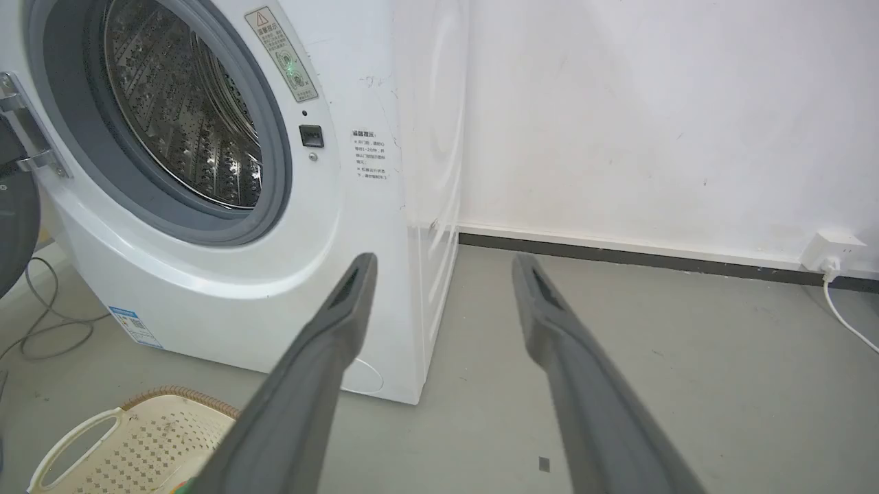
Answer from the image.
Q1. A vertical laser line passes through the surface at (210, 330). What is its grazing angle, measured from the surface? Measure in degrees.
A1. 0

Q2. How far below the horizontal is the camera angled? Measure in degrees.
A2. 38

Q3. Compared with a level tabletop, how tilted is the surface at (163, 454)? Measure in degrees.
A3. 79

